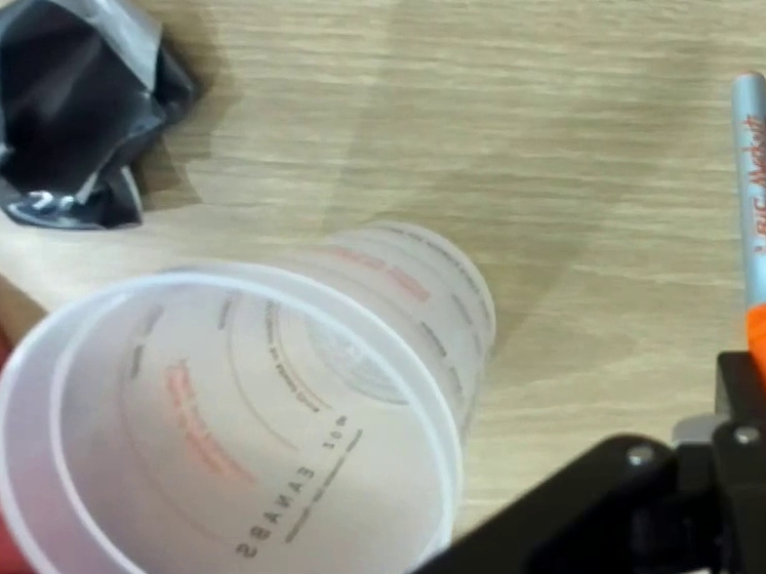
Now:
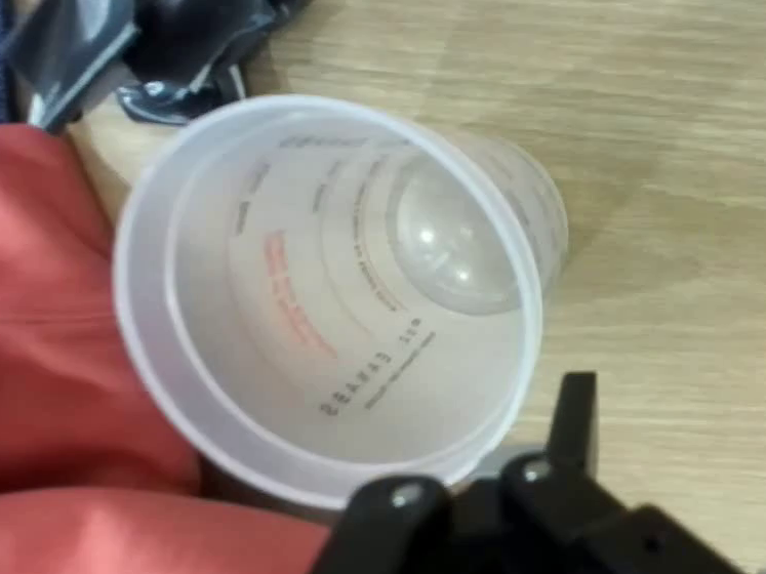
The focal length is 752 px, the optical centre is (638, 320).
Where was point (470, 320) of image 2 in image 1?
[399, 409]
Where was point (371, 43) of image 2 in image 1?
[274, 133]
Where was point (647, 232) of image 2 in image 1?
[577, 311]
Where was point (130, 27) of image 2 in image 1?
[2, 147]
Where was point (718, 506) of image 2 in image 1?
hidden
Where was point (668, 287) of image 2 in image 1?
[602, 363]
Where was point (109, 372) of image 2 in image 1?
hidden
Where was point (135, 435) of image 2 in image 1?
hidden
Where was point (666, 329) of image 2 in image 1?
[602, 404]
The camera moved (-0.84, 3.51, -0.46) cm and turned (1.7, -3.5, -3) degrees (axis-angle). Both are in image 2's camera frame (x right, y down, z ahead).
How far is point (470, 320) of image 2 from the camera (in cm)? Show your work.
In image 1: (399, 409)
Lens distortion: small
Corrected for the turn = (399, 409) rotated by (-1.7, 3.5, 3) degrees = (443, 419)
Disparity in y = 419 - 320 = 99 px
Pixels from centre = 419 - 320 = 99 px
Depth = (focal length × move down - pixels from centre × move ahead) / disparity = (752 × 3.51 - 99 × (-0.46)) / 99 = (2639.52 - (-45.54)) / 99 = 2685.06 / 99 = 27.1 cm
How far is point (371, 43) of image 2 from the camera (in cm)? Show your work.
In image 1: (274, 133)
Lens distortion: small
Corrected for the turn = (274, 133) rotated by (-1.7, 3.5, 3) degrees = (341, 144)
Disparity in y = 144 - 43 = 101 px
Pixels from centre = 144 - 320 = -176 px
Depth = (focal length × move down - pixels from centre × move ahead) / disparity = (752 × 3.51 - (-176) × (-0.46)) / 101 = (2639.52 - 80.96) / 101 = 2558.56 / 101 = 25.3 cm
